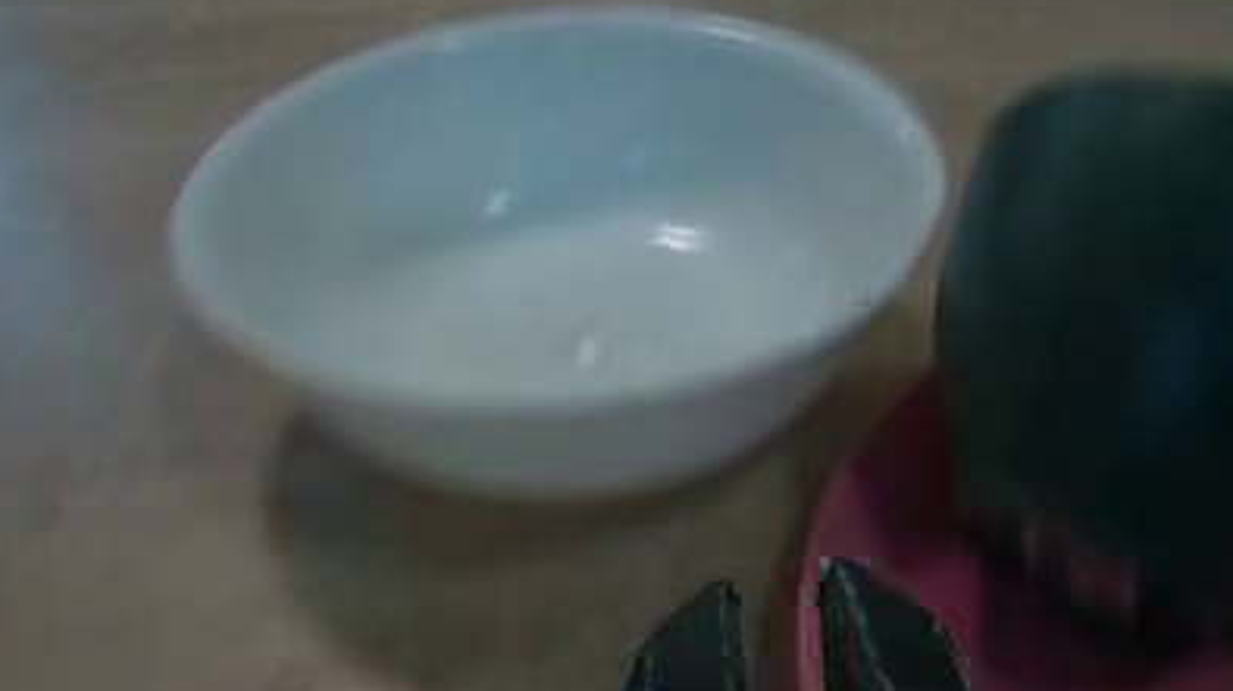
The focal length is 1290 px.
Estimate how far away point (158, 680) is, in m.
0.224
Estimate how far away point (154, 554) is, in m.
0.247
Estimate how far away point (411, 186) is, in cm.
29.4
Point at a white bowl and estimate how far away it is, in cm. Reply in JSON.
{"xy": [555, 254], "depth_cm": 30.4}
